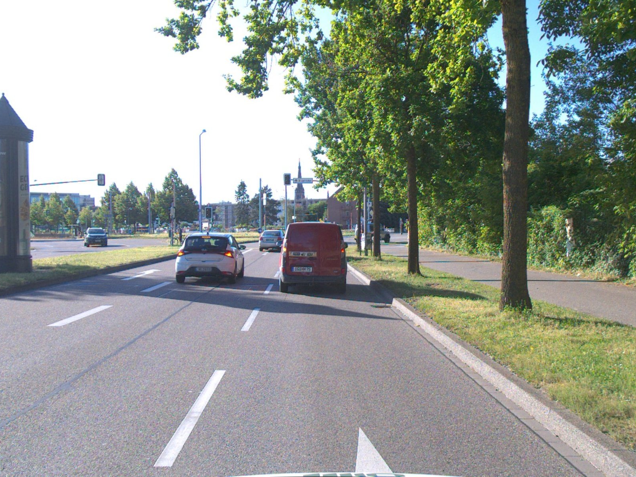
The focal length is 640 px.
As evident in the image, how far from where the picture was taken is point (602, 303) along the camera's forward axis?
41.8ft

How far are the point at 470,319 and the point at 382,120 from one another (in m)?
8.55

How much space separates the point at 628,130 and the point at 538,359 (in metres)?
10.1

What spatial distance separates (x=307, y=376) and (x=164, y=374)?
1.57m

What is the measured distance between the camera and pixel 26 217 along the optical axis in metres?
20.2

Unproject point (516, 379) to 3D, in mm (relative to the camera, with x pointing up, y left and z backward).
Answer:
(-1335, -1974, -6374)

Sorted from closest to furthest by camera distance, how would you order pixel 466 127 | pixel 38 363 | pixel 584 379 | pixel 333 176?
pixel 584 379 → pixel 38 363 → pixel 466 127 → pixel 333 176

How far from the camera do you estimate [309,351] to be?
8.51 m

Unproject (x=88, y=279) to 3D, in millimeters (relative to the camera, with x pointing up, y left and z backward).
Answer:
(-1229, 7301, -20406)

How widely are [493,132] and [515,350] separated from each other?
11540 millimetres

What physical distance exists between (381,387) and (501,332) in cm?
298

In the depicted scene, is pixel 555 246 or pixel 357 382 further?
pixel 555 246

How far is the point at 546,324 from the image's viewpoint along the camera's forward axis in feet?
32.0

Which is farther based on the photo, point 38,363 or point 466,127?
point 466,127

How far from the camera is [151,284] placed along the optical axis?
61.2 feet

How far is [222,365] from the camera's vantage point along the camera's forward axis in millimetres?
7523

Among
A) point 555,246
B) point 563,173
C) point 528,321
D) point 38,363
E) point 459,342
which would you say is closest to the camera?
point 38,363

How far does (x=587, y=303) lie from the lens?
12952mm

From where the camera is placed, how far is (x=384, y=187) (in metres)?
32.7

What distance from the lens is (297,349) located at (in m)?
8.59

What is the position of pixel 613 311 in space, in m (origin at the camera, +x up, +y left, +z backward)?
(-1.27, -5.39, -11.72)

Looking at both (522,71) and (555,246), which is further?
(555,246)

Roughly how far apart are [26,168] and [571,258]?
1739 cm
